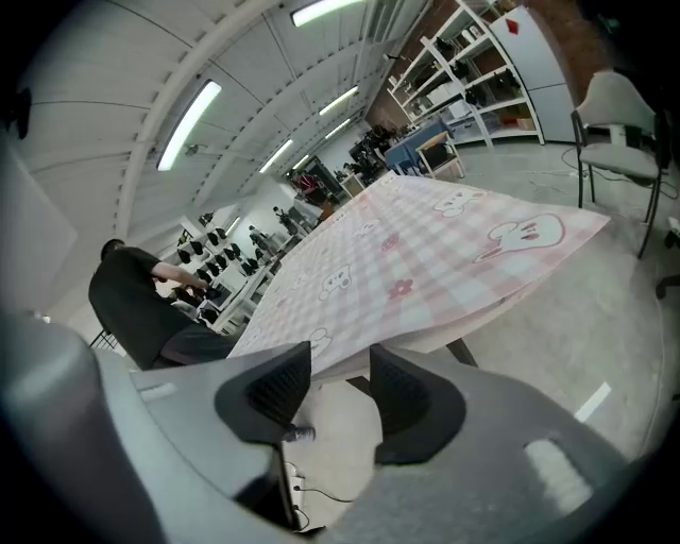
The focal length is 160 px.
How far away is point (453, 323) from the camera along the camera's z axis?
0.389 ft

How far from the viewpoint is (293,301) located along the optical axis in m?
0.388

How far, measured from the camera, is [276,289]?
1.884 ft

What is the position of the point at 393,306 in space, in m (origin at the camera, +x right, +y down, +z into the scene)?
(0.061, 0.048, 0.178)

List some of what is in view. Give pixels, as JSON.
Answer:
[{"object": "dark leg", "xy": [465, 352]}]

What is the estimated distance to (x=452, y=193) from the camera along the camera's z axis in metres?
0.246

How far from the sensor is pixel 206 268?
2.082 metres

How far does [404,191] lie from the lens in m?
0.413

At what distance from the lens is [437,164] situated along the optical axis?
1.320 metres

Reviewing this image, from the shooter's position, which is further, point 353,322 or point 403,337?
point 353,322

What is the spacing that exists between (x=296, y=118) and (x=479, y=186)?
4.241 metres

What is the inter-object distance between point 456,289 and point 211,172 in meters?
4.163

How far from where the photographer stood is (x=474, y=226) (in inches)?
6.52

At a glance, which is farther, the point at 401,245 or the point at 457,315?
the point at 401,245

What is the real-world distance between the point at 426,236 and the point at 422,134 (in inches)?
77.05

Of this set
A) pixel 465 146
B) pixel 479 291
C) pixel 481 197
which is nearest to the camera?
pixel 479 291

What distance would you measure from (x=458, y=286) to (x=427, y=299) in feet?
0.109

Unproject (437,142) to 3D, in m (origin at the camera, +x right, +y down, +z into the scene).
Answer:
(0.941, -1.190, 1.201)
